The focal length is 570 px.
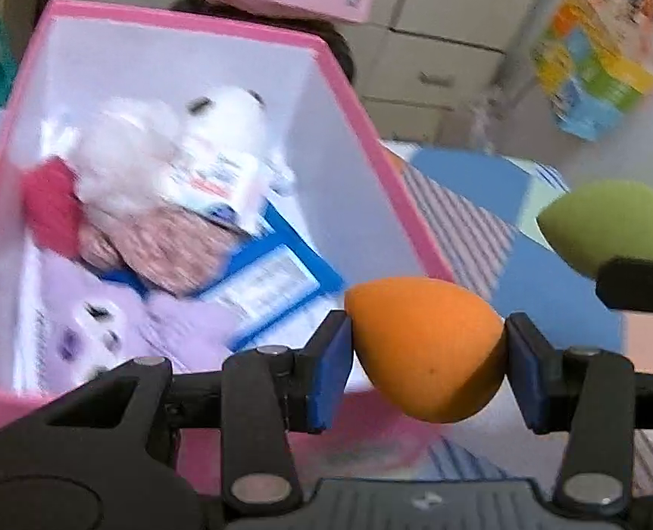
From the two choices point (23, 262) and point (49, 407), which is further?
point (23, 262)

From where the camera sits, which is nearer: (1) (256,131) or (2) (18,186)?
(2) (18,186)

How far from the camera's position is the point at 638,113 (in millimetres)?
930

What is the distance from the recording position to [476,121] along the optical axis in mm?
1322

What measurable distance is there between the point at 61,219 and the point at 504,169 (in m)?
0.449

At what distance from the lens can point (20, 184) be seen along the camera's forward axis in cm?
28.3

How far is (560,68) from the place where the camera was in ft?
3.277

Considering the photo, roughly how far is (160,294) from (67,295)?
0.052m

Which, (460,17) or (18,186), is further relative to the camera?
(460,17)

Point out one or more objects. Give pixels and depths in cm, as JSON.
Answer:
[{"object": "egg-shaped orange makeup sponge", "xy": [426, 347], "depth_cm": 13.9}, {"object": "pink storage box", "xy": [375, 149], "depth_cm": 32.0}]

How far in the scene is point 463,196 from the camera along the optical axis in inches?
20.14

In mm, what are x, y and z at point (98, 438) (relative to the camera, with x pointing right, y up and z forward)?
(-33, -25, 74)

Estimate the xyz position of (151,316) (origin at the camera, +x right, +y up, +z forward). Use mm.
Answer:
(-86, -27, 269)

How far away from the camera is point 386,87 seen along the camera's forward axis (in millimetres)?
1297

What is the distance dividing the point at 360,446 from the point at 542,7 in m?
1.282

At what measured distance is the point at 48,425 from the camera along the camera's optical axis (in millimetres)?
76

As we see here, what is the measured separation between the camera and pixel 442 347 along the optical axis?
139 millimetres

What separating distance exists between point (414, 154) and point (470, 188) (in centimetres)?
6.3
